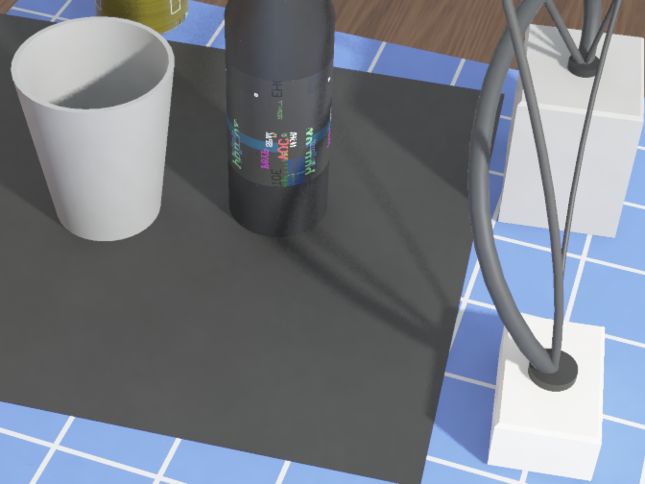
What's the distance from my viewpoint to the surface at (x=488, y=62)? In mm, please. That's 2009 millimeters.
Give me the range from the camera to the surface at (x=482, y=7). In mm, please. 2117 millimeters from the camera.
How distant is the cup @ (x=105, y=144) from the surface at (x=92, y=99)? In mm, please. Looks like 81 millimeters.
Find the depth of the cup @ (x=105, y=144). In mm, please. Roughly 721 millimeters from the viewpoint.
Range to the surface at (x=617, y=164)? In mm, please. Looks like 759 millimeters.
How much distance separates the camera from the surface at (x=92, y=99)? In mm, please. Roughly 792 millimeters from the viewpoint.
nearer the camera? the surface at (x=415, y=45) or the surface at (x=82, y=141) Going with the surface at (x=82, y=141).
